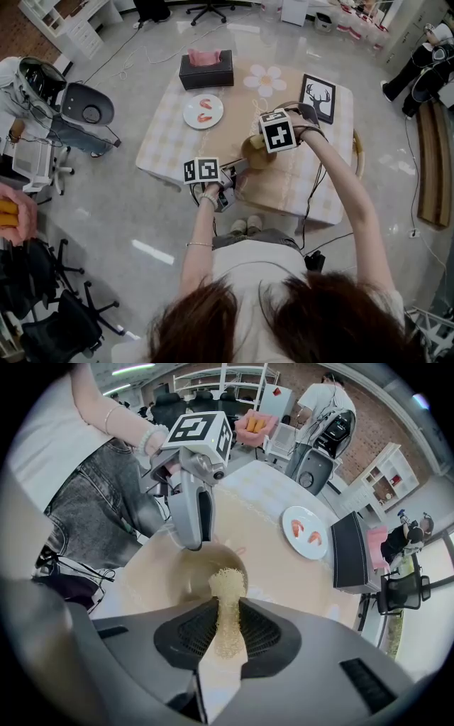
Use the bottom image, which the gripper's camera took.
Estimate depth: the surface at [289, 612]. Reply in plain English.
67 millimetres, roughly.
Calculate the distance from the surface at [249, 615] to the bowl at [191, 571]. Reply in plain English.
Looks like 137 millimetres.
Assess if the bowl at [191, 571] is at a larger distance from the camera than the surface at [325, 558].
No.
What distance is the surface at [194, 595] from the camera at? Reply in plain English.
177 millimetres or so.
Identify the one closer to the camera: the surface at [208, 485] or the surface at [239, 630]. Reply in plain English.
The surface at [239, 630] is nearer the lens.
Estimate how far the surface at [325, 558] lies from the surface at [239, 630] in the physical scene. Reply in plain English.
About 291 millimetres, straight-line.
